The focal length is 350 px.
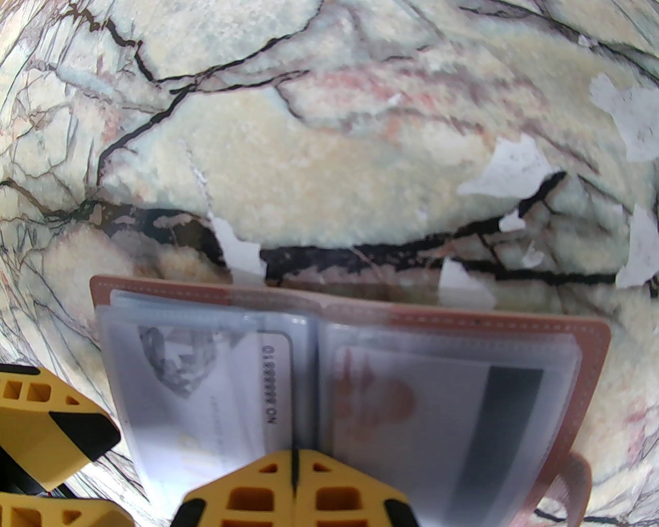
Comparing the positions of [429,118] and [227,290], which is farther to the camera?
[227,290]

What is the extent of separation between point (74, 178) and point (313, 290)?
12.3 centimetres

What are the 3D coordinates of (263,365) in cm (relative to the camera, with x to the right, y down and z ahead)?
(-0.9, 2.5, 8.7)

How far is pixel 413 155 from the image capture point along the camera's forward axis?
0.077 m

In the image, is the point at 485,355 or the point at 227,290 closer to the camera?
the point at 485,355

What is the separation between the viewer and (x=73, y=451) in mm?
94

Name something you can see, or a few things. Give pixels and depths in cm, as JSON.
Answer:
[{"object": "marbled tabletop", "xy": [360, 155], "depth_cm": 8.2}]

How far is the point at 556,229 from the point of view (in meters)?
0.066

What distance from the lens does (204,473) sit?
0.330 feet

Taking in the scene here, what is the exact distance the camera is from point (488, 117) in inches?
2.68

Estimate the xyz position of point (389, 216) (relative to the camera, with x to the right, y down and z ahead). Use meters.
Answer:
(0.022, -0.012, 0.082)

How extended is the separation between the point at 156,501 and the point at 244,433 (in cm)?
7.1

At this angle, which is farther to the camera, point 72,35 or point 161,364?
point 72,35

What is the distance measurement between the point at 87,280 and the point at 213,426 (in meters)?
0.092

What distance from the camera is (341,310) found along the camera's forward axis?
0.083m

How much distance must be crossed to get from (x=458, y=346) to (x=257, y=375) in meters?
0.051

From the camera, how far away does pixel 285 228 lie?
0.307 feet

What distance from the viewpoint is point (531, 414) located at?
0.203 ft
